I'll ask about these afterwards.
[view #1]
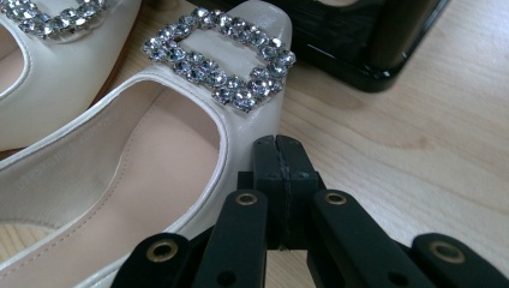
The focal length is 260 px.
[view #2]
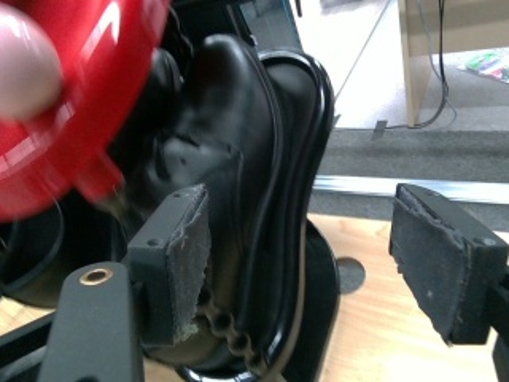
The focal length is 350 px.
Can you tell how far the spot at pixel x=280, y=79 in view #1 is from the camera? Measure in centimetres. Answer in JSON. {"answer_cm": 11}
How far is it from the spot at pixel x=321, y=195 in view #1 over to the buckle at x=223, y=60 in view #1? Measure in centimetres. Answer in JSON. {"answer_cm": 7}
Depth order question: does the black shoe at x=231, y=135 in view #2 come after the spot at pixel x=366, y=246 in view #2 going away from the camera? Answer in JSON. {"answer": false}
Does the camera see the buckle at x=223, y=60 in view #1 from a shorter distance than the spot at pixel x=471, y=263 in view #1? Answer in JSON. {"answer": false}
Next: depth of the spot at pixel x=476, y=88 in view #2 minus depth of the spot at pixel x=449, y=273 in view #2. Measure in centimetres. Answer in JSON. {"answer_cm": 158}
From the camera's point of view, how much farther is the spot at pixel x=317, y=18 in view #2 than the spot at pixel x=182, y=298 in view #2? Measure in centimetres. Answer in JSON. {"answer_cm": 306}
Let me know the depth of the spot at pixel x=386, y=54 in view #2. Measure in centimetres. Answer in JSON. {"answer_cm": 220}
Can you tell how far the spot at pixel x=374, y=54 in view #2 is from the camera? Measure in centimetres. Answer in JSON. {"answer_cm": 226}
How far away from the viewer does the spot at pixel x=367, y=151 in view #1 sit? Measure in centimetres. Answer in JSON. {"answer_cm": 12}
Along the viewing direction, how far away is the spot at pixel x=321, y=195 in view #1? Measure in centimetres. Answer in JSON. {"answer_cm": 7}
